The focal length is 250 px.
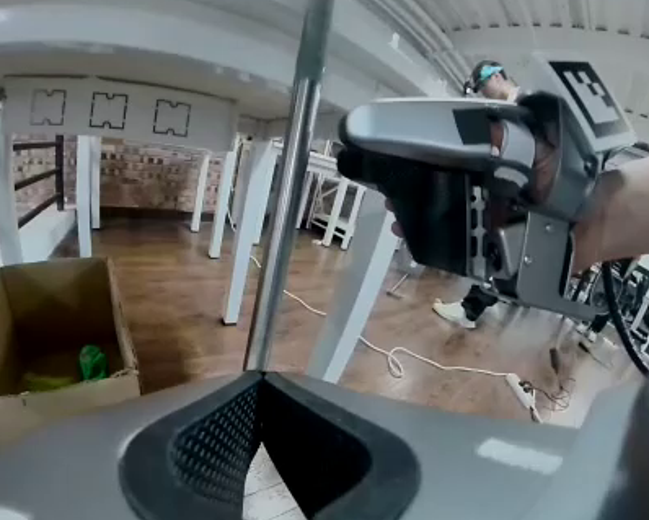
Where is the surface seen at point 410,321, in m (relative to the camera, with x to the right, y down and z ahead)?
(0.455, 0.321, 1.301)

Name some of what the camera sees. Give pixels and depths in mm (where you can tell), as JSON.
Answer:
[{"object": "open cardboard box", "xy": [46, 336], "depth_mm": 384}, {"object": "broom", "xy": [289, 173]}]

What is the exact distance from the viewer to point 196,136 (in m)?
0.426

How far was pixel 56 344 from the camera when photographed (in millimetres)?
410

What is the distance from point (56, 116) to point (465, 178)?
609 mm

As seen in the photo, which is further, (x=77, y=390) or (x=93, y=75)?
(x=93, y=75)

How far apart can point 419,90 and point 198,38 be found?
0.237 m

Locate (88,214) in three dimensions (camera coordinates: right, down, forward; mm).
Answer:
(-1044, -212, 779)

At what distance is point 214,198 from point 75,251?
1.149 m

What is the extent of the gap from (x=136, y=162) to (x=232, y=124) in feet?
4.857

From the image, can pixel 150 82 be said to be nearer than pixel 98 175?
Yes

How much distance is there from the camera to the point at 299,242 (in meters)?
2.088

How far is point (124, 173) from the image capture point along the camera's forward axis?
4.310 ft

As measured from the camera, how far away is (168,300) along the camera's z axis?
2.700 feet

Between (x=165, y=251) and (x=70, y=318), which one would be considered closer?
(x=70, y=318)

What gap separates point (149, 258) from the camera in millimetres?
1054

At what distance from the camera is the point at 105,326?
1.691 feet

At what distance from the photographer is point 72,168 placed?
1065 mm
